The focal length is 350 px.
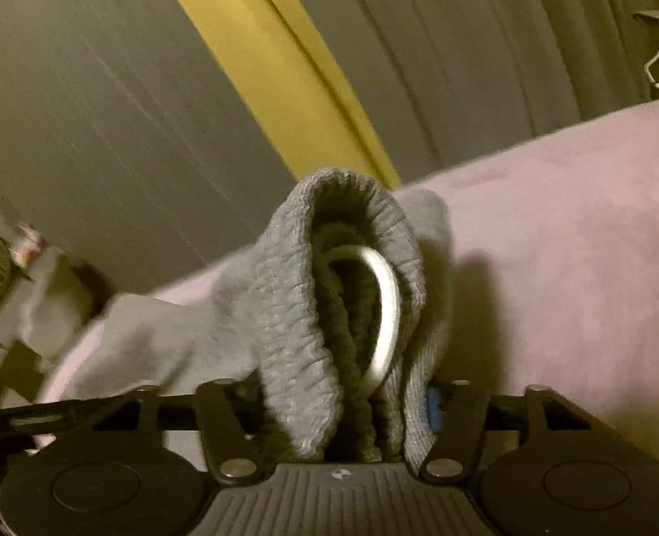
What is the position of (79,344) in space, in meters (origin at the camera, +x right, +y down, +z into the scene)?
(-0.567, 0.164, 0.620)

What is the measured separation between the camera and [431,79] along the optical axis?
871 mm

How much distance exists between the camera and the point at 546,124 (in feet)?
2.917

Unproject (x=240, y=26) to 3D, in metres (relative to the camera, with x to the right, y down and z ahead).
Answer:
(-0.250, -0.669, 0.766)

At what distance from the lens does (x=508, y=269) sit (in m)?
0.263

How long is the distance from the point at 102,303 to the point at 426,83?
5.950ft

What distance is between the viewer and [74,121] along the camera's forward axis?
0.958 m

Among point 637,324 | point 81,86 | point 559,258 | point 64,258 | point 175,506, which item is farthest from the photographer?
point 64,258

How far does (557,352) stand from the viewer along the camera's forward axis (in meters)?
0.192

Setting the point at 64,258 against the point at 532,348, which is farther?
the point at 64,258

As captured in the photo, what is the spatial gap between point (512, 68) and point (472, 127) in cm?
23.8

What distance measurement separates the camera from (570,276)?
22.6 cm

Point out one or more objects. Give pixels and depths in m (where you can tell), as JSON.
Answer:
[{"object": "pale label strip", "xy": [386, 313]}, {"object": "gathered elastic waistband", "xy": [299, 294]}, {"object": "yellow strip", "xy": [280, 69], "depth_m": 0.850}]

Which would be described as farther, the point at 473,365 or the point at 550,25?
the point at 550,25

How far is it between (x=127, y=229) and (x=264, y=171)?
69.6cm

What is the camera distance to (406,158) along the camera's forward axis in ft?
3.452

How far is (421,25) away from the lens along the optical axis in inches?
30.08

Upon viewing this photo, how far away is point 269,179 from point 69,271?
46.06 inches
